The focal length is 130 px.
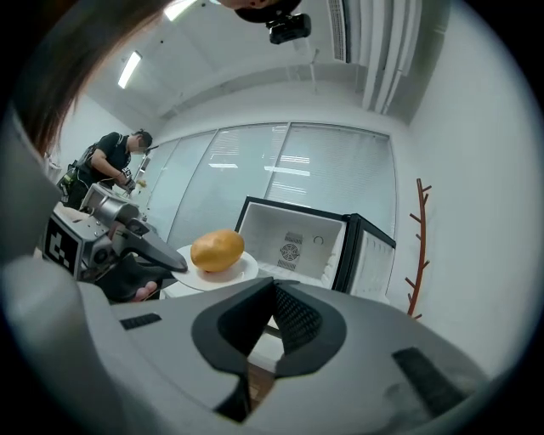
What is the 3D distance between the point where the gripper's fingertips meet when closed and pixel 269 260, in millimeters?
550

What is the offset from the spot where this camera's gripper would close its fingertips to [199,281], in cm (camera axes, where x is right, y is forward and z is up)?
(-9.3, 4.3, -3.7)

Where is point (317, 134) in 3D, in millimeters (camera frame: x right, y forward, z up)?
(447, 1118, 812)

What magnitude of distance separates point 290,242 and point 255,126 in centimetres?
148.3

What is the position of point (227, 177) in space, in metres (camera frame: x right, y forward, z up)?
(-0.471, 1.264, 0.394)

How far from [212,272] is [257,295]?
132 millimetres

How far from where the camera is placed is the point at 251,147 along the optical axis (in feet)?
4.231

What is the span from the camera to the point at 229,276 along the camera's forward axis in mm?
182

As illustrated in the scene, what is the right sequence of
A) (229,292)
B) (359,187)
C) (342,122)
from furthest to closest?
1. (342,122)
2. (359,187)
3. (229,292)

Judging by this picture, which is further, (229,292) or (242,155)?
(242,155)

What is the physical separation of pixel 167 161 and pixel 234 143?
62.40 inches

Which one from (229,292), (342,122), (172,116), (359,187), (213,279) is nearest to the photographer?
(229,292)

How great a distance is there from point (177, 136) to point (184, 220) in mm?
2140

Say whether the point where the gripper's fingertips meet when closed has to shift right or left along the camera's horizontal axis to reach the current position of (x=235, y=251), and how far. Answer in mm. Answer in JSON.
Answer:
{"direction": "left", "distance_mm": 51}

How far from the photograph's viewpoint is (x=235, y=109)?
163.3 centimetres

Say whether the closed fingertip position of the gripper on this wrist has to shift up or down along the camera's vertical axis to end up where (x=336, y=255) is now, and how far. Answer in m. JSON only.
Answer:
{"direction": "down", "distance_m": 0.076}

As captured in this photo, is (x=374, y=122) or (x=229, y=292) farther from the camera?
(x=374, y=122)

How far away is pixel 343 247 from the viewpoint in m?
0.372

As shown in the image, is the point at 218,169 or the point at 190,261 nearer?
the point at 190,261

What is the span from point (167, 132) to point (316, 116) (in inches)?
140.97

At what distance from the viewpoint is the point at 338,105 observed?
3.638ft

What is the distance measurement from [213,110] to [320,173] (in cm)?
234.8

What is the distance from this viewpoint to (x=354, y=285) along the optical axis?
1.028 feet

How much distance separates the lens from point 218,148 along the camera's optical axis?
4.802ft

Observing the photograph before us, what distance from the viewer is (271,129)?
128.5 cm

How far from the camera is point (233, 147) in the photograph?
1.381m

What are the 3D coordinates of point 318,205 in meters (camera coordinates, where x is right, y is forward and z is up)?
(0.347, 0.942, 0.081)
